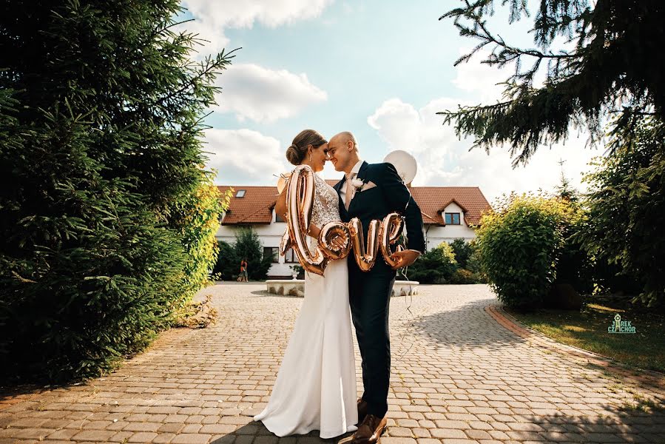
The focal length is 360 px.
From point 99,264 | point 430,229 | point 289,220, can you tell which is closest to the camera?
point 289,220

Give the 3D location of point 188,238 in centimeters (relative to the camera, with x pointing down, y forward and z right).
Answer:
(31, 670, -270)

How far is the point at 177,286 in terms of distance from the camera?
19.2ft

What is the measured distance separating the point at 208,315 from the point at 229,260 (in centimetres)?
1979

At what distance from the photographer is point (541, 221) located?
376 inches

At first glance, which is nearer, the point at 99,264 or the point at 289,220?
the point at 289,220

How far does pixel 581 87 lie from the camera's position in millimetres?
3615

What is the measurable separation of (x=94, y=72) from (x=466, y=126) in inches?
203

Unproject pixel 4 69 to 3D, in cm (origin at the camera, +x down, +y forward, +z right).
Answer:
(-136, 320, -293)

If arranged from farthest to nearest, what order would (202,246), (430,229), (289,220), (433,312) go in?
1. (430,229)
2. (433,312)
3. (202,246)
4. (289,220)

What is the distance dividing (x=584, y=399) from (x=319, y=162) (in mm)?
3699

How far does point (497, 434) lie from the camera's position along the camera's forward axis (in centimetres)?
291

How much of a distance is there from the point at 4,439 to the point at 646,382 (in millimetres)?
6490

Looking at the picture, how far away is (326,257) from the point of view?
287 centimetres

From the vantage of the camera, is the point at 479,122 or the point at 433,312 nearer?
the point at 479,122

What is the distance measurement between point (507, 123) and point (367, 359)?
4137mm

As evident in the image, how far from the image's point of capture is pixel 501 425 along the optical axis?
3.08 m

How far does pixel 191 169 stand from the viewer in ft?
17.1

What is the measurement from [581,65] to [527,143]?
1.67 m

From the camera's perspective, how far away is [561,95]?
4422mm

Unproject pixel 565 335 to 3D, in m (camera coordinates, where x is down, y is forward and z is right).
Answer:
(2.25, 7.11, 4.62)

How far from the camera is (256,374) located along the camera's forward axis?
176 inches

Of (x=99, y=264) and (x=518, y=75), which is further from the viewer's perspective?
(x=518, y=75)
